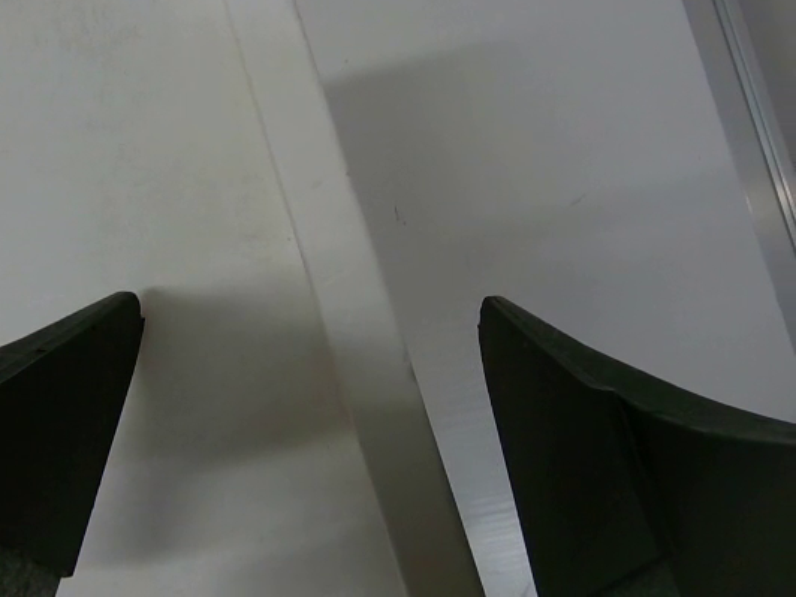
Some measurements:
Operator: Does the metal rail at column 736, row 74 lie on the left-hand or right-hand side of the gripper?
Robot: Right
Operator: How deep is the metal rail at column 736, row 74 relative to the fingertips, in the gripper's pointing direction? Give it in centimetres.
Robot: 28.7 centimetres
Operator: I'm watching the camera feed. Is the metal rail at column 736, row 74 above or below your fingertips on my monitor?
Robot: Above
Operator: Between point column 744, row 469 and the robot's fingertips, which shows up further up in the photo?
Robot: The robot's fingertips
